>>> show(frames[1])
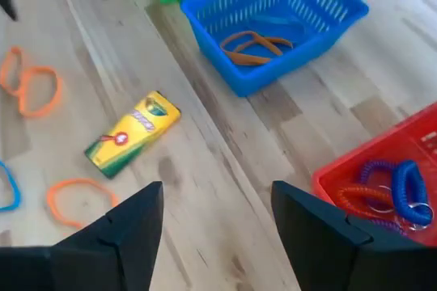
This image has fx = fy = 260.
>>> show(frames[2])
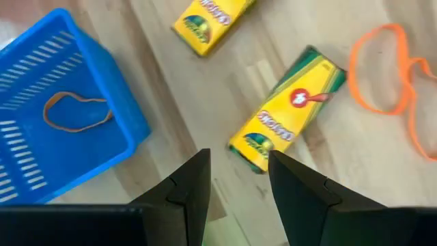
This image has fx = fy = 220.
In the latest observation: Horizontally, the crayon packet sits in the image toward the right.
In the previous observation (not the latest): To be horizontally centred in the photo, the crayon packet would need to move right.
